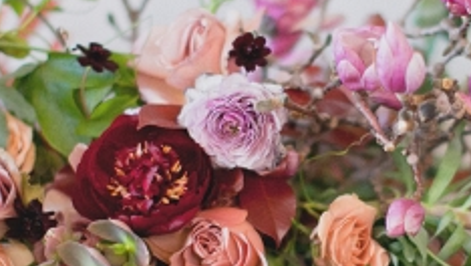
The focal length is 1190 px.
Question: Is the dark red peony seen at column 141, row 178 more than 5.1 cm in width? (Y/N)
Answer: Y

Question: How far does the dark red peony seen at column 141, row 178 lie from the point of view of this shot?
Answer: ~84.3 cm

